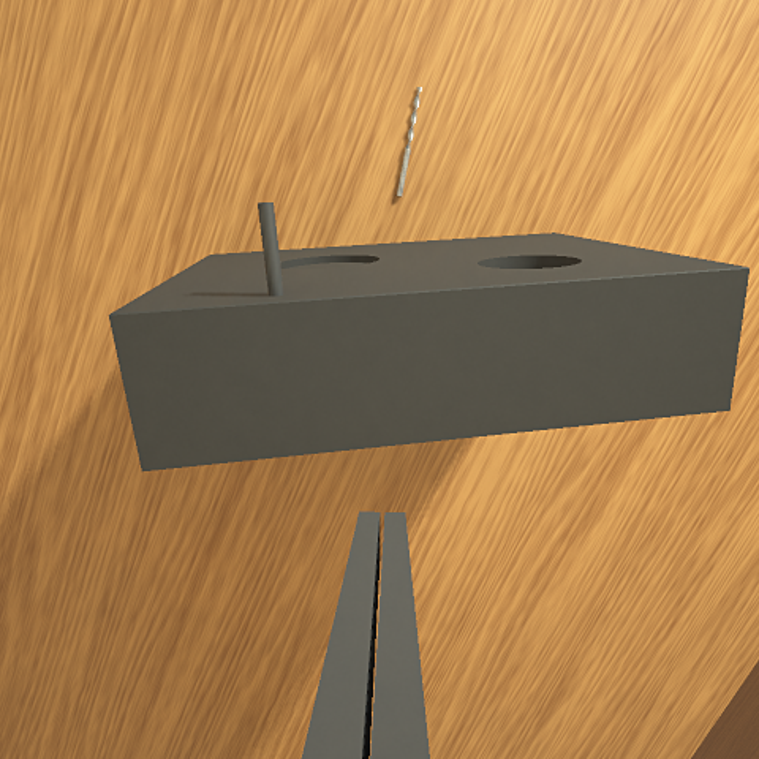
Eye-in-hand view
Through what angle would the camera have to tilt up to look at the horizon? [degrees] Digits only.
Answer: 71
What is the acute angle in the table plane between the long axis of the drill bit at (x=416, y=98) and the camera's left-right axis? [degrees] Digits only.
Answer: 79
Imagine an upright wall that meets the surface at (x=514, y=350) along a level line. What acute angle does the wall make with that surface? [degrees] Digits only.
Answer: 90
